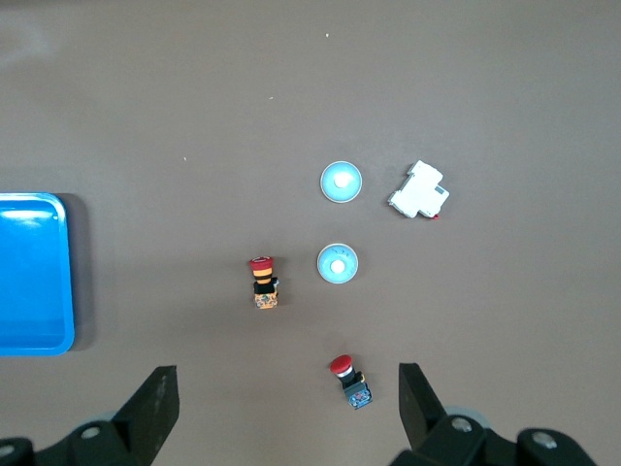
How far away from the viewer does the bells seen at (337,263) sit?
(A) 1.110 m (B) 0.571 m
B
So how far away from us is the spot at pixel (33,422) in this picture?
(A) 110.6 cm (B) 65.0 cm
B
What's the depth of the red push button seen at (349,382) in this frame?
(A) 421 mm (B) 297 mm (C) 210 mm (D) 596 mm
D
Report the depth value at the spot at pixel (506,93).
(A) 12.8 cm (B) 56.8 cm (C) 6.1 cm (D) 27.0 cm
B
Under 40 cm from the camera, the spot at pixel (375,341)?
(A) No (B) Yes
A
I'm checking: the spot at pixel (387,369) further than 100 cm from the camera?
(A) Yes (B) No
B
